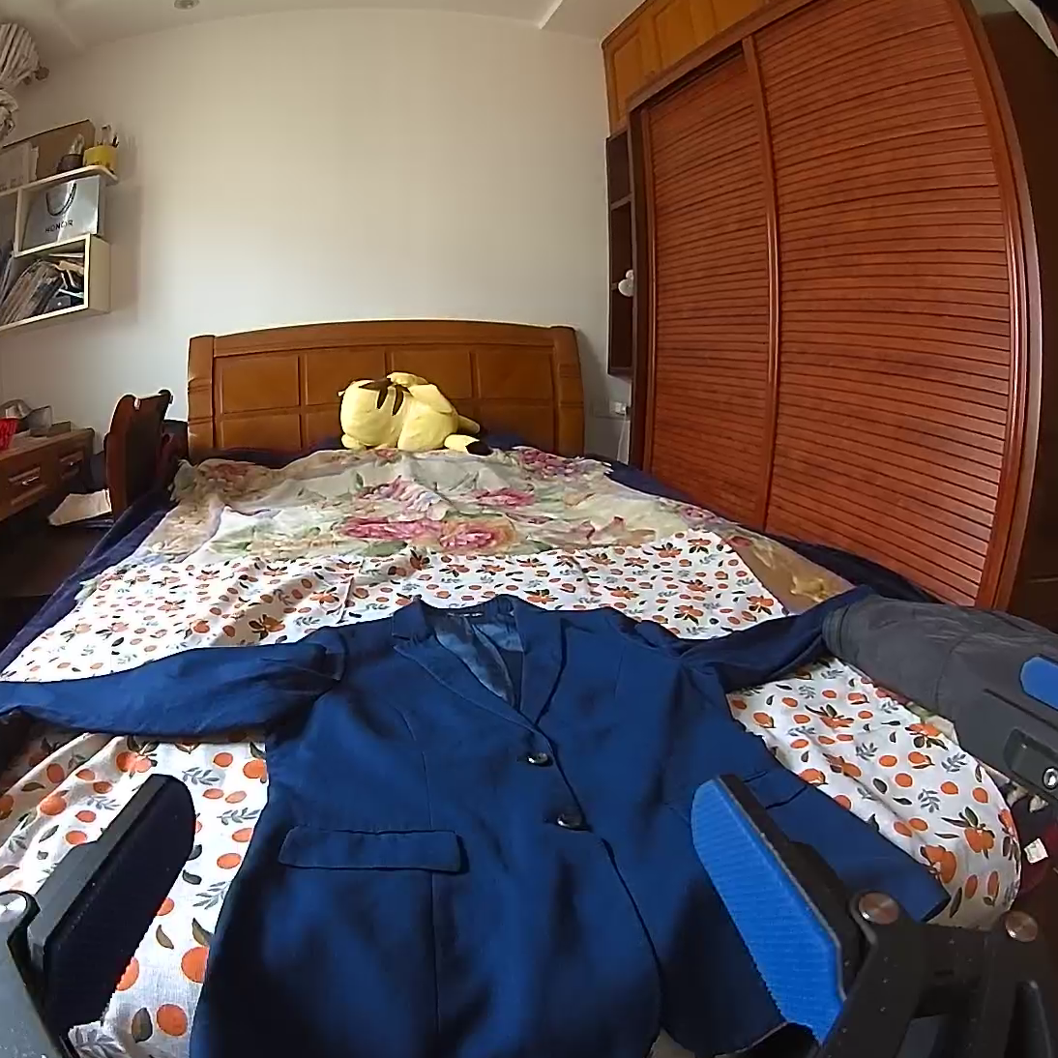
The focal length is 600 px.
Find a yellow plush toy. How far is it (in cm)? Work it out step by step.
Location: (405, 413)
Edges: (340, 411), (456, 412)
Span in pixels = sqrt((456 - 340)^2 + (412 - 411)^2) = 116 px
Physical span: about 37.1 cm
Depth = focal length * physical span / span in pixels = 600 * 37.1 / 116 = 191.9 cm
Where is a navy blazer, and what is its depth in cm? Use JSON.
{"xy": [469, 915], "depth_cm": 33.4}
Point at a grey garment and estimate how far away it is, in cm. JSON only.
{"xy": [931, 653], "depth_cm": 49.2}
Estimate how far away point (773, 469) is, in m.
1.216
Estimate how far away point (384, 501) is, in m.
1.477
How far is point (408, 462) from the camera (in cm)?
169.0
